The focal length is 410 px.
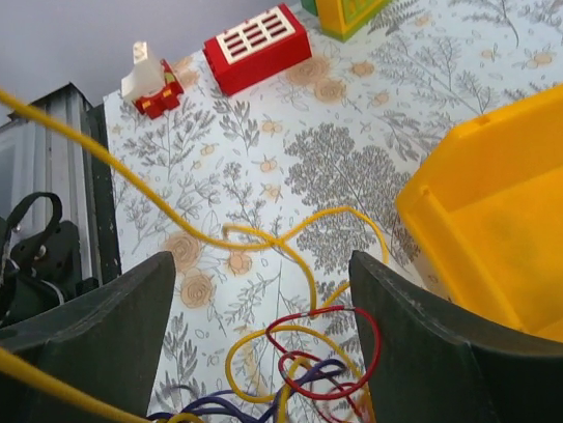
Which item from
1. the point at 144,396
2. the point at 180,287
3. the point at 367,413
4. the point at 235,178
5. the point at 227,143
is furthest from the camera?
the point at 227,143

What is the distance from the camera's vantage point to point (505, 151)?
0.25 metres

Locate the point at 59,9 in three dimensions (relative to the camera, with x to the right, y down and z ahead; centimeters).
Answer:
(-24.8, -22.5, 43.9)

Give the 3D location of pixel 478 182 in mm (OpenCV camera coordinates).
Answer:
(129, -19, 272)

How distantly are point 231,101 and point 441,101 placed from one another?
0.656 ft

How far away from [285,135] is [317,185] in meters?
0.07

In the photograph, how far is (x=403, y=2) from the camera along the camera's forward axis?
42.7 centimetres

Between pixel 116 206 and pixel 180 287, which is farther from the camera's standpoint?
pixel 116 206

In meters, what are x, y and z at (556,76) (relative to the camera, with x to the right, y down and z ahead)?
(0.219, -0.108, 0.330)

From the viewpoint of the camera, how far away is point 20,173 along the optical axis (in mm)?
453

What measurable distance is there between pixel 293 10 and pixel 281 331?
0.37 m

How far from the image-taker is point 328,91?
388mm

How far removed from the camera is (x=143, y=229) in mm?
360

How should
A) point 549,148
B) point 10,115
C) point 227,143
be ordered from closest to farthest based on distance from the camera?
point 549,148
point 227,143
point 10,115

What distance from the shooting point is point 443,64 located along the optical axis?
367 mm

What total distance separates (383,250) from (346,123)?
126mm

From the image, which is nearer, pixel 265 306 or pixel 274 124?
pixel 265 306

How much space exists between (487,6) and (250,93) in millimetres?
242

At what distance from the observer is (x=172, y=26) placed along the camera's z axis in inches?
19.53

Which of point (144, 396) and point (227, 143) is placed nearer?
point (144, 396)

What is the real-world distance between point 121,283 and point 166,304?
30mm

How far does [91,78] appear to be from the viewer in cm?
50.9

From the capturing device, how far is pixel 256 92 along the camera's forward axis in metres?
0.41
